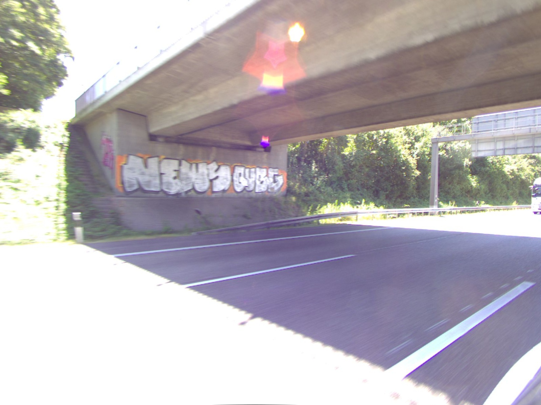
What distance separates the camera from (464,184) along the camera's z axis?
4839 cm

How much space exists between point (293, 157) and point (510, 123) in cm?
1872

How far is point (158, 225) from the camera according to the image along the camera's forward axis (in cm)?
1641

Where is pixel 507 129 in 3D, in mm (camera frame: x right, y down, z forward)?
(19800, -5899, 29017)

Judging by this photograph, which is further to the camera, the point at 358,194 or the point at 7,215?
the point at 358,194

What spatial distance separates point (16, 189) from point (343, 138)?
1030 inches

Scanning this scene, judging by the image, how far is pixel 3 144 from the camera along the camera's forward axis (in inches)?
667

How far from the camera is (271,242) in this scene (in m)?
11.1

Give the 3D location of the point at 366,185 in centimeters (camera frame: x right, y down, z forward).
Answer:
(935, -164, 3312)

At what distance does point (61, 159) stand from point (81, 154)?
156 centimetres

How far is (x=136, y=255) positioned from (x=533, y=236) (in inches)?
570

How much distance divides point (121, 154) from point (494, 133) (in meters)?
29.9

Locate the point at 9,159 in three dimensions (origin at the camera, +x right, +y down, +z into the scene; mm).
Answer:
(-12648, -1992, 15732)

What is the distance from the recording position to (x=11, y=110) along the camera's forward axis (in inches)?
856

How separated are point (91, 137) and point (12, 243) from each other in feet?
40.9

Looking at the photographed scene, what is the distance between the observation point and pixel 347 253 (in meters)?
8.95

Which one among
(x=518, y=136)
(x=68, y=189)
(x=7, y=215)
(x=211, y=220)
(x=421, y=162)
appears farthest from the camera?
(x=421, y=162)

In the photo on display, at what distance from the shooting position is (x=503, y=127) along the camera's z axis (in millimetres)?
29848

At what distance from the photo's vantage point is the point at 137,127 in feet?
61.8

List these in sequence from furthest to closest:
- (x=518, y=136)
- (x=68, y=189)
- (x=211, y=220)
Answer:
1. (x=518, y=136)
2. (x=211, y=220)
3. (x=68, y=189)

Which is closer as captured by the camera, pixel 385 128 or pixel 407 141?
pixel 385 128

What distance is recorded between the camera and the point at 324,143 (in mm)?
35439

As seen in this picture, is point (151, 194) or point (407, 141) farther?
point (407, 141)
